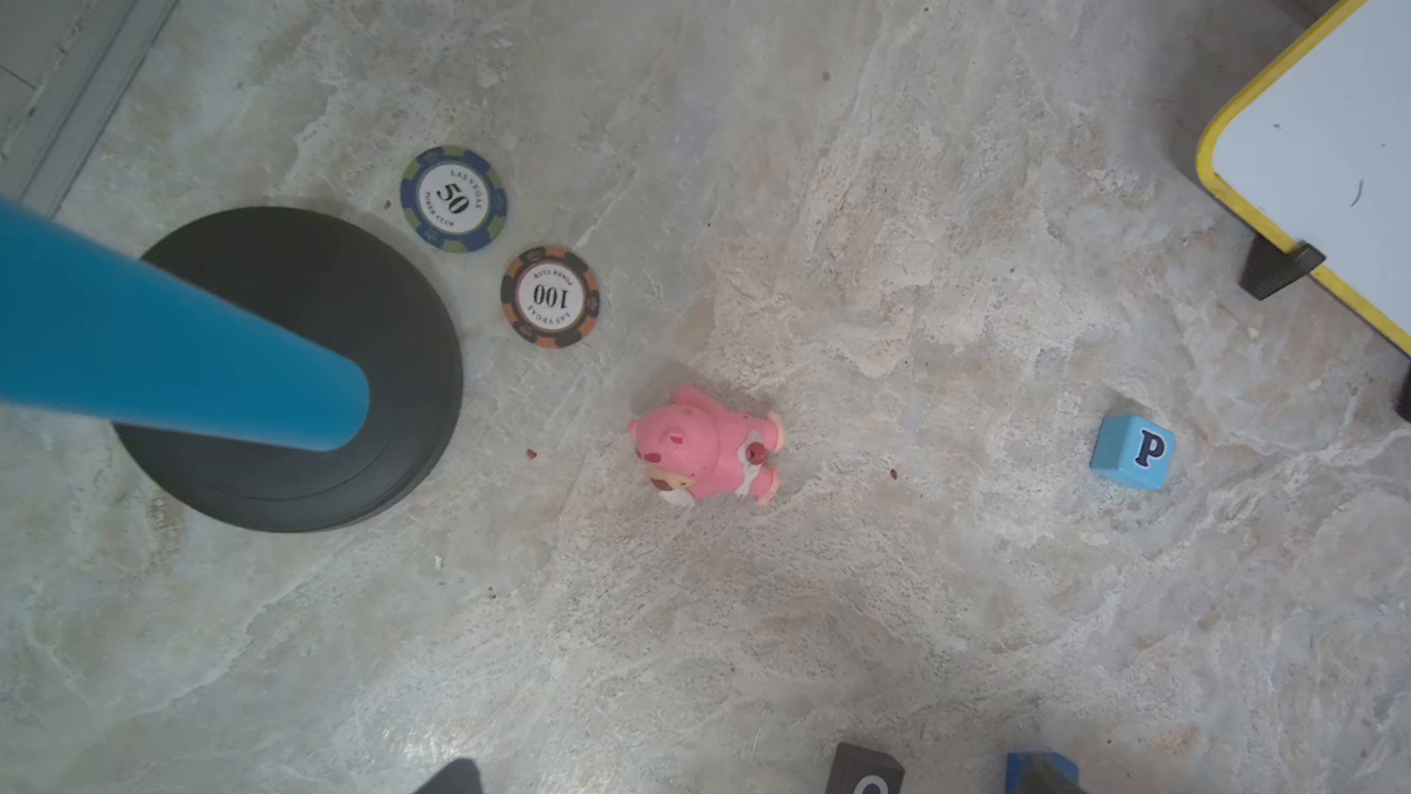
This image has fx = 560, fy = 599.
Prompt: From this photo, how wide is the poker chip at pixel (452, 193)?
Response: 3.9 cm

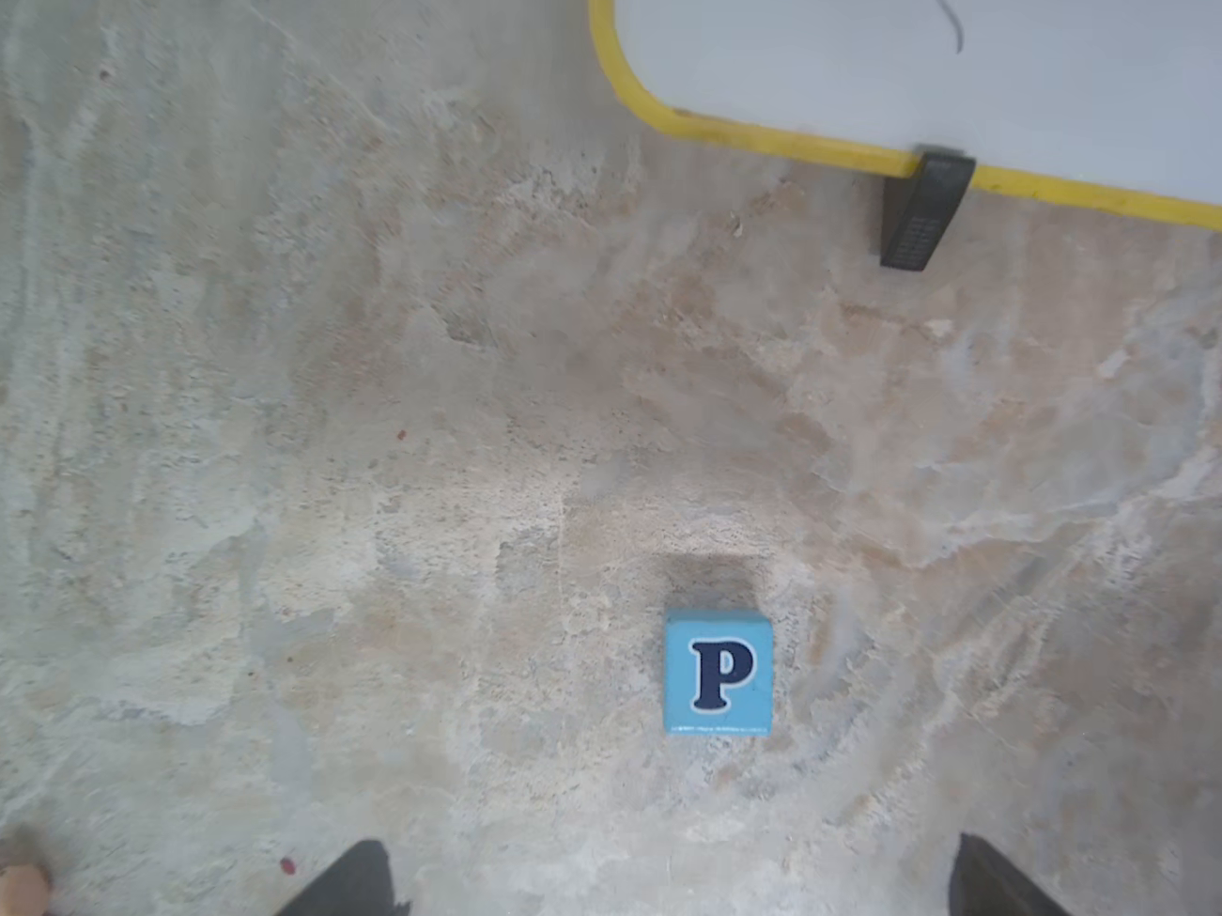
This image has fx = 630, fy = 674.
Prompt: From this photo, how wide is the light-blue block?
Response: 2.7 cm

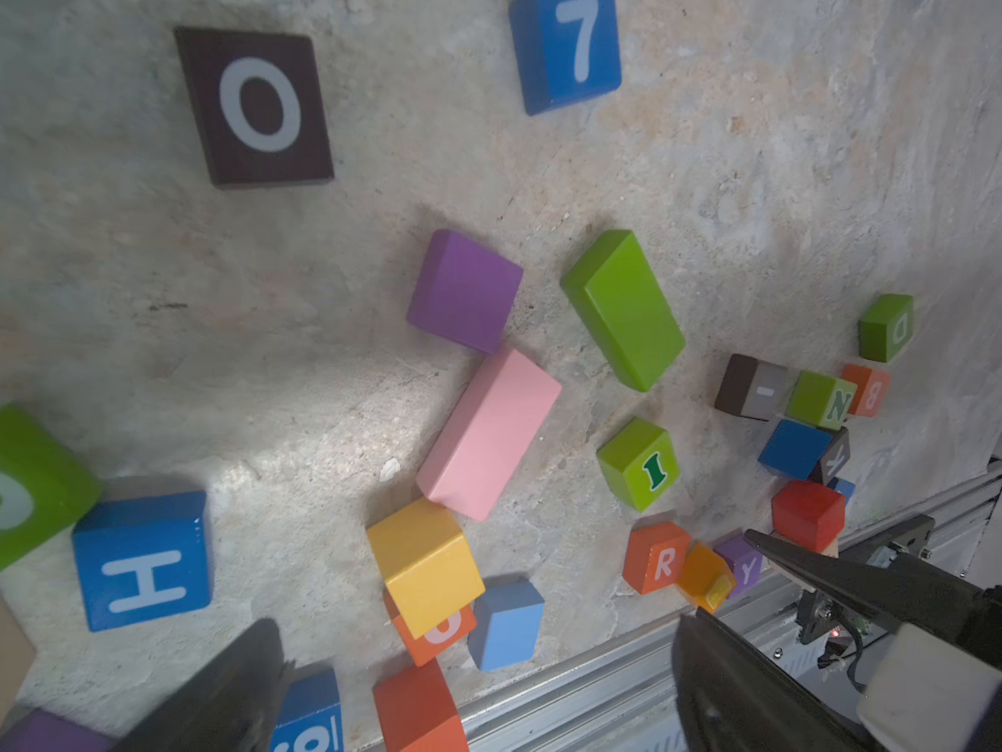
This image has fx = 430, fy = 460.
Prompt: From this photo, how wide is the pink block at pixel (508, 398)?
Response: 3.1 cm

